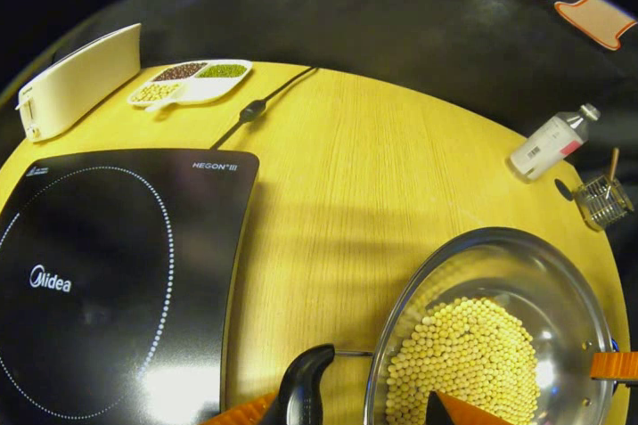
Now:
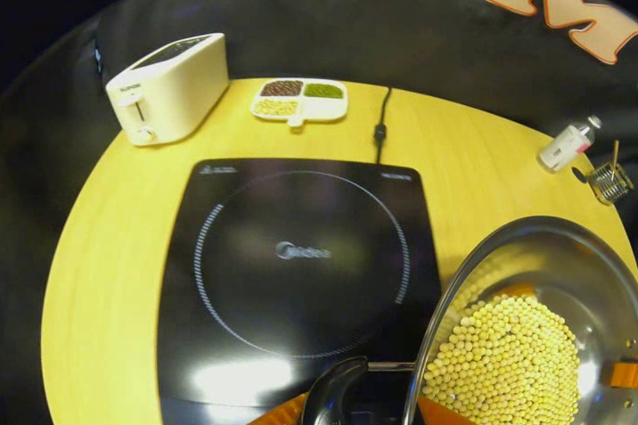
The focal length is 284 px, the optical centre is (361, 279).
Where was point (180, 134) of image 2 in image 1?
[59, 129]
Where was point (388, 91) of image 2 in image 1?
[307, 70]
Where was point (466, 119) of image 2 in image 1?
[410, 106]
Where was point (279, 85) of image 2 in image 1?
[179, 68]
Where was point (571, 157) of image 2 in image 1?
[553, 160]
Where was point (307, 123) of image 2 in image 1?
[177, 107]
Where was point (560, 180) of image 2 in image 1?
[535, 192]
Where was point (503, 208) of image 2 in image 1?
[431, 226]
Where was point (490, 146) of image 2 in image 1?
[436, 139]
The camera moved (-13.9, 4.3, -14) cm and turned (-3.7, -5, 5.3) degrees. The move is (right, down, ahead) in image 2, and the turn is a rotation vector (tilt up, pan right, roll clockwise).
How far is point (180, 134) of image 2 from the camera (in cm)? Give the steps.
Same point in image 1: (59, 129)
Lens distortion: too large to triangulate
Depth ≈ 29.5 cm
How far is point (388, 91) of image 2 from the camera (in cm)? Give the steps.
Same point in image 1: (307, 70)
Lens distortion: too large to triangulate
Depth ≈ 44.3 cm
